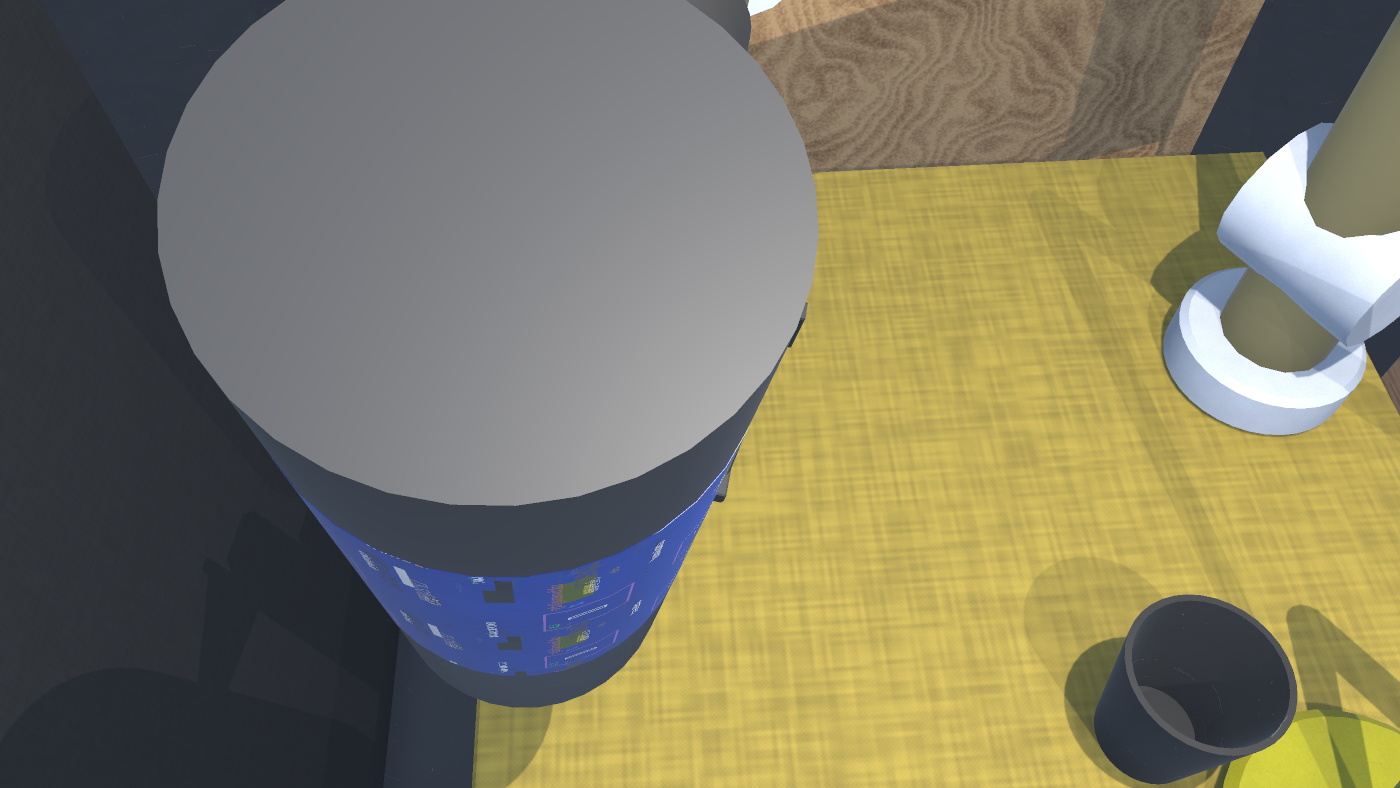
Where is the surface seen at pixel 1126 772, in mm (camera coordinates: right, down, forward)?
(201, 178, 509)

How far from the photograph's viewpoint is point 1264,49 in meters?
1.964

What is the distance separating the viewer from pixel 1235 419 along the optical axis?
614 mm

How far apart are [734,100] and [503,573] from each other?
79 mm

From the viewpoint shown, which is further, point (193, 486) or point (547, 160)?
point (193, 486)

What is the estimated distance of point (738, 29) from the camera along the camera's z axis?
0.338 m

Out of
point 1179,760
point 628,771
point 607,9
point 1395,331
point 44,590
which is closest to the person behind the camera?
point 607,9

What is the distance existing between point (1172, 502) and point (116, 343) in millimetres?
640

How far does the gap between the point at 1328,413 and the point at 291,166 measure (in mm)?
620

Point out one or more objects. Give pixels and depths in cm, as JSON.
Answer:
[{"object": "bottle", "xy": [494, 301], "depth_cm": 14.1}]

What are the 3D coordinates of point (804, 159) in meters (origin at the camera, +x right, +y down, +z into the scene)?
(0.015, -0.034, 0.155)

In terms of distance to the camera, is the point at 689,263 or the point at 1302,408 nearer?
the point at 689,263

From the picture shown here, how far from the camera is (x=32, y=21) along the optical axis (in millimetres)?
606

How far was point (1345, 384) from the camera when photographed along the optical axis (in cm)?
59.7

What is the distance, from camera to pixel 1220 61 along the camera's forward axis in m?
0.805

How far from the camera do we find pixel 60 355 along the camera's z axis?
61.7 centimetres

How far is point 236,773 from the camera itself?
82.8cm
